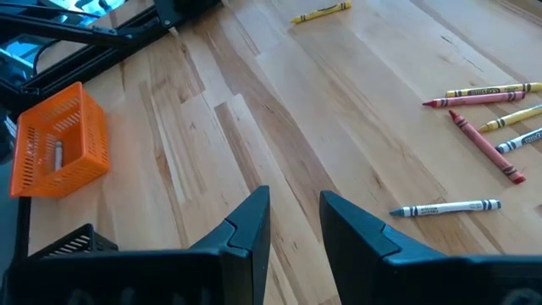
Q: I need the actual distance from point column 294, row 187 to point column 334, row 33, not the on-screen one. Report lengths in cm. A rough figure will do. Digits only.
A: 23
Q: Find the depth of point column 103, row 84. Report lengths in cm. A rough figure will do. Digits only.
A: 49
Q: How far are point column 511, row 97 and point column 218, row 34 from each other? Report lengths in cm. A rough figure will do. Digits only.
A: 41
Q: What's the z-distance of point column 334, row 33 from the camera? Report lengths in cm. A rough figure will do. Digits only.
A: 39
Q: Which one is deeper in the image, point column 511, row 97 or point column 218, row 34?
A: point column 218, row 34
